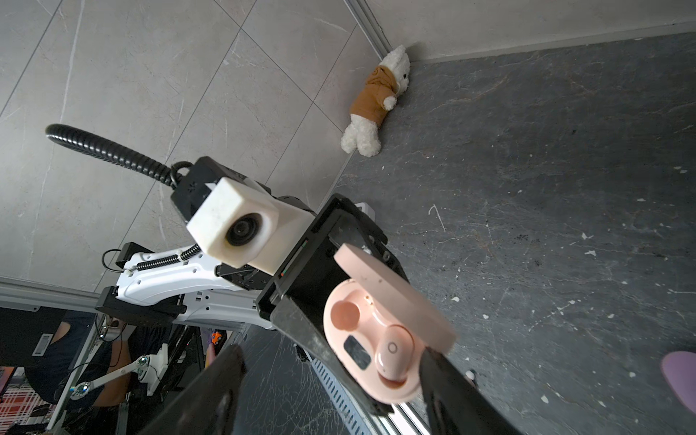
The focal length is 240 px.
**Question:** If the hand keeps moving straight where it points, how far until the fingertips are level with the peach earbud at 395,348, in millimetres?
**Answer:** ~11mm.

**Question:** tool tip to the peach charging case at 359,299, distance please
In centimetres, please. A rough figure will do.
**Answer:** ~4cm.

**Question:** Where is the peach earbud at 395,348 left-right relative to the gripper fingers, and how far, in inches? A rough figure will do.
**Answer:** Right: 1in.

